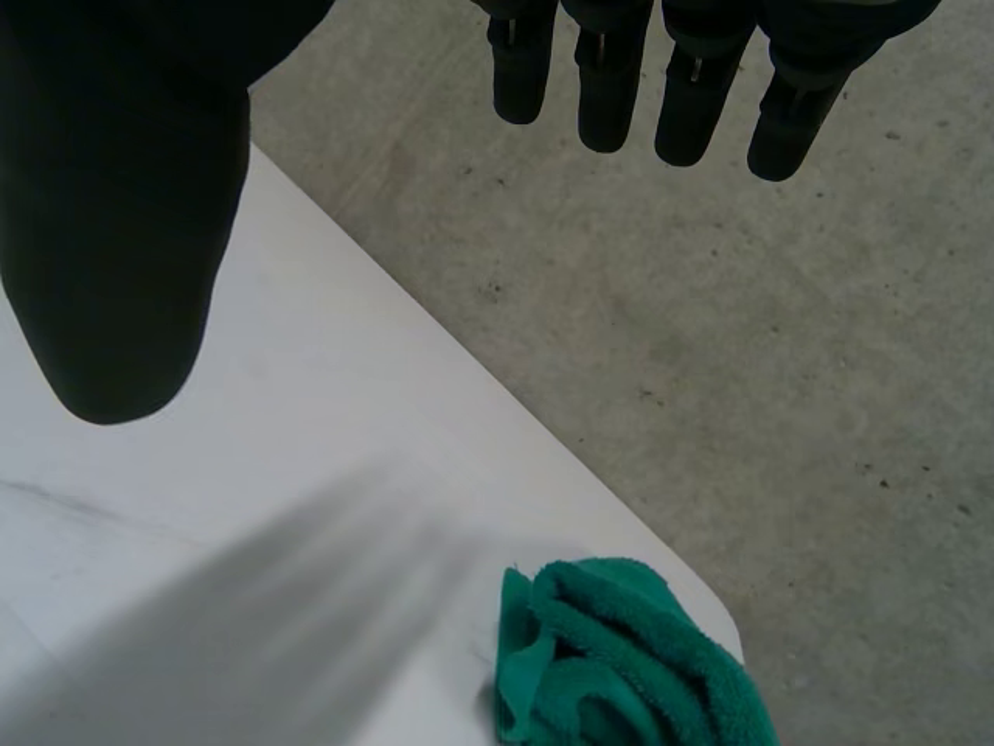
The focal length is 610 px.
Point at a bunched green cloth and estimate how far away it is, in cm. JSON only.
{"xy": [623, 662], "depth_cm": 29.1}
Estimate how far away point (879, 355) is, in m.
0.599
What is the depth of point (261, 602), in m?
0.258
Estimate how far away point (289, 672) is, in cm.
24.2
